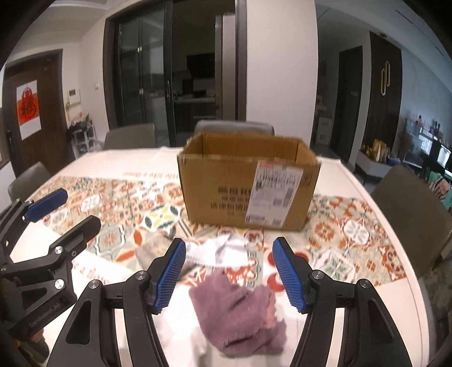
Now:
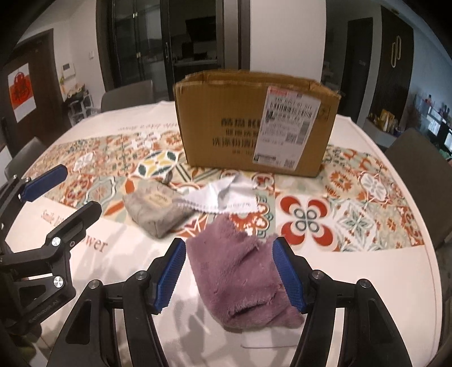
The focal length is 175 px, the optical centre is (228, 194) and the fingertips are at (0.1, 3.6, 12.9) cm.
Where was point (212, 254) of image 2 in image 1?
[211, 300]
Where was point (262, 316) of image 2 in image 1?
[249, 346]
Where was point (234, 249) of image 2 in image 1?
[228, 296]
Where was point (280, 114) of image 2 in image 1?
[268, 183]
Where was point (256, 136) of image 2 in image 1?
[247, 201]
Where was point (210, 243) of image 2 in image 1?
[209, 291]
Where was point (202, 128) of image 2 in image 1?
[202, 194]
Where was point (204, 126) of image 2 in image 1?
[203, 192]
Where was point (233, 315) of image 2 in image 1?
[227, 345]
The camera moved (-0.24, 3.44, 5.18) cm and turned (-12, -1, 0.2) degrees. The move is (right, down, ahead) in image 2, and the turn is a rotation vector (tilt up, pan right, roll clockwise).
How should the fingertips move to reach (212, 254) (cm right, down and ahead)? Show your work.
Same point in image 1: (211, 300)
Lens distortion: too large to triangulate
Depth ≈ 17.8 cm
Right of the camera ≈ -1.7 cm
Down from the camera ≈ 6.4 cm
Offset = (right, down, depth) − fingertips = (-1.7, 6.4, 17.8) − (0.1, 3.6, 12.9) = (-1.8, 2.8, 4.9) cm
Between the fingers? no
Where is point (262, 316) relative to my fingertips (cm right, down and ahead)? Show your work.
Same point in image 1: (249, 346)
Lens distortion: too large to triangulate
Depth ≈ 12.2 cm
Right of the camera ≈ 2.9 cm
Down from the camera ≈ 10.5 cm
Offset = (right, down, depth) − fingertips = (2.9, 10.5, 12.2) − (0.1, 3.6, 12.9) = (2.8, 6.9, -0.7) cm
Between the fingers? no
